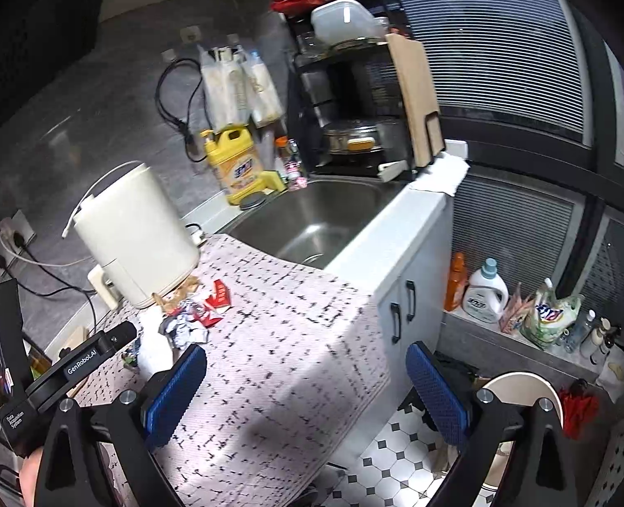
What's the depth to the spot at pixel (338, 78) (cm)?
69.5 cm.
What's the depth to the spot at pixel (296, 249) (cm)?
74.8 cm.
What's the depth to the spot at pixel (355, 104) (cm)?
75.0 cm.
